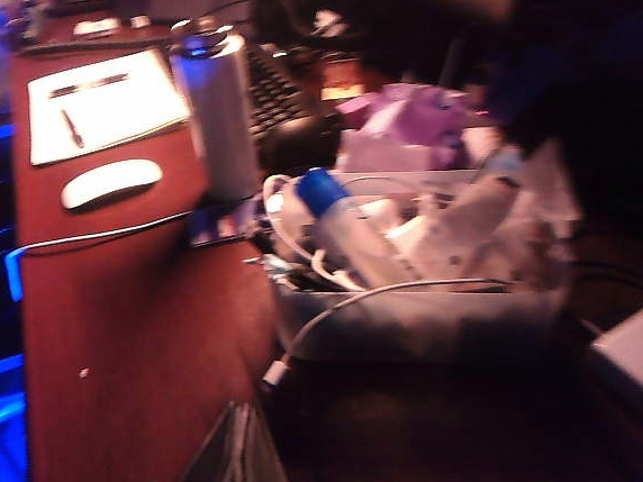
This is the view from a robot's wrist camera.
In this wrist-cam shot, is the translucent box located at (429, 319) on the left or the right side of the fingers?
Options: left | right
right
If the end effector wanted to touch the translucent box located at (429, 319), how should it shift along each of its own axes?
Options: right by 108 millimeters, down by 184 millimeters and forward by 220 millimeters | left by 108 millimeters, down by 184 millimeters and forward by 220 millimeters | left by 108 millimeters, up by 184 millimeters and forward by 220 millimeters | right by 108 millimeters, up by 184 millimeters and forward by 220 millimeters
right by 108 millimeters, down by 184 millimeters and forward by 220 millimeters
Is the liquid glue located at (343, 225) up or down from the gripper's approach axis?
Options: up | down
down
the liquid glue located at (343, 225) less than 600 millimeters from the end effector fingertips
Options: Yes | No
Yes
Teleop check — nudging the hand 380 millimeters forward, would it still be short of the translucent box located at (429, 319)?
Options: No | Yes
No
